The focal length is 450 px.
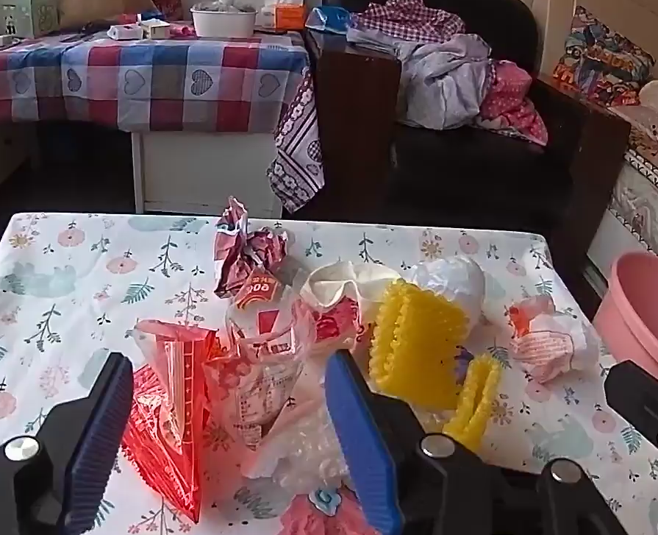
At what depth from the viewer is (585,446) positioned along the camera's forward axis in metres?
0.262

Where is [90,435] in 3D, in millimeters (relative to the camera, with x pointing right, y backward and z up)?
(-46, -77, -34)

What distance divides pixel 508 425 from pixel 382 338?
14.0 cm

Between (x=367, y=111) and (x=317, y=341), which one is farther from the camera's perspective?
(x=367, y=111)

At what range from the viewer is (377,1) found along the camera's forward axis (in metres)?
1.242

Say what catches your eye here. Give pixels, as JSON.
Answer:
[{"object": "red plastic wrapper", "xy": [168, 411]}]

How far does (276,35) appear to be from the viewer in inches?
42.97

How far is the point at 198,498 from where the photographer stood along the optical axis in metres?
0.180

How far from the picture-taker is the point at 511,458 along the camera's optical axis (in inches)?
9.88

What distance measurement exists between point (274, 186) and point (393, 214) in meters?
0.292

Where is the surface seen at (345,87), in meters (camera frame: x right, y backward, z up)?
(0.045, -0.908, 0.377)

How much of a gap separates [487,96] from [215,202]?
0.791m

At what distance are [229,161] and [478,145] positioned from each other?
2.048 ft

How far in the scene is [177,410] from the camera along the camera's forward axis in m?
0.172

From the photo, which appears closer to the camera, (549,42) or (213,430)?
(213,430)

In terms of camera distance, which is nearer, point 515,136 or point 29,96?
point 29,96

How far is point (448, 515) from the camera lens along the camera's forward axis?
6.5 centimetres

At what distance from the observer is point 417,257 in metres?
0.400
